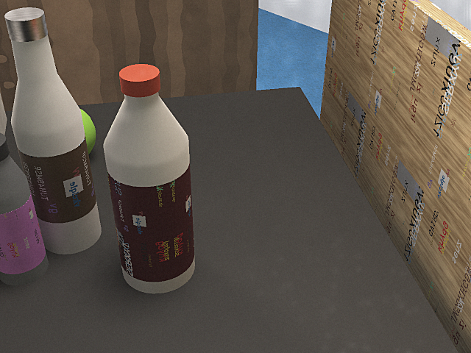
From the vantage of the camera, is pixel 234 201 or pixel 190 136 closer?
pixel 234 201

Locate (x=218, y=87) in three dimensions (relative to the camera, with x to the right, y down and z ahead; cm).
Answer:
(-3.5, -18.5, 121.6)

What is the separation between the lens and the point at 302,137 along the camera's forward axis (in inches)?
29.39

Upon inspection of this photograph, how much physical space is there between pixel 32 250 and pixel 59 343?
3.54 inches

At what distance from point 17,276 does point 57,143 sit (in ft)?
0.432

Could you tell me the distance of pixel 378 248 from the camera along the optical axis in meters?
0.579

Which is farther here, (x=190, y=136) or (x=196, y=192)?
(x=190, y=136)

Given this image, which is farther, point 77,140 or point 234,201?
point 234,201

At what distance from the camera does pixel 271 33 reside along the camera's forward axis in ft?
11.385

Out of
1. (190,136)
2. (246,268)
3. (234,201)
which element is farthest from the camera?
(190,136)

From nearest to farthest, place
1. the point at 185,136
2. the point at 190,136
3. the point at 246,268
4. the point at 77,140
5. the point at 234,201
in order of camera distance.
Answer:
the point at 185,136 < the point at 77,140 < the point at 246,268 < the point at 234,201 < the point at 190,136

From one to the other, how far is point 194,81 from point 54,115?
2.381ft

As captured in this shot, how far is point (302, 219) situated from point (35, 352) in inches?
11.39

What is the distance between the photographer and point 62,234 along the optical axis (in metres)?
0.556

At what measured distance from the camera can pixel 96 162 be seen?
2.297 feet

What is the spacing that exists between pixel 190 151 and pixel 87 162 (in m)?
0.199

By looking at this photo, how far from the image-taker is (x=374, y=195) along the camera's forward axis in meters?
0.729

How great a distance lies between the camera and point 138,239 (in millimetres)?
492

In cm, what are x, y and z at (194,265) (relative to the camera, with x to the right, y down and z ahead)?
(-3.9, 8.5, 55.5)

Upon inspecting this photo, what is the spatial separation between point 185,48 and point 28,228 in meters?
0.711

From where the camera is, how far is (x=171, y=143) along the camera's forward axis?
0.454 m

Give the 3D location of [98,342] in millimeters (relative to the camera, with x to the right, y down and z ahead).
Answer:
(-114, 138, 485)

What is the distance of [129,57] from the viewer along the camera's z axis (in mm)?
1141
